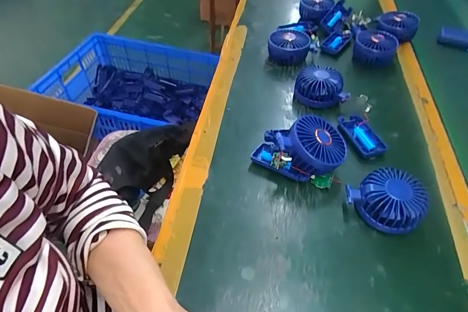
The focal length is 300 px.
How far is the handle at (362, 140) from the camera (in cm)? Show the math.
Edge pixels: (341, 116), (375, 157)
Actual size: about 8.9 cm
Apparent size = sqrt((375 - 341)^2 + (157 - 116)^2) = 53 px
Depth = focal length * actual size / apparent size = 300 * 8.9 / 53 = 50.4 cm
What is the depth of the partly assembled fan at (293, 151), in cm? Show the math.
Edge pixels: (268, 130), (341, 164)
Actual size: about 11.9 cm
Apparent size = sqrt((341 - 268)^2 + (164 - 130)^2) = 81 px
Depth = focal length * actual size / apparent size = 300 * 11.9 / 81 = 44.1 cm
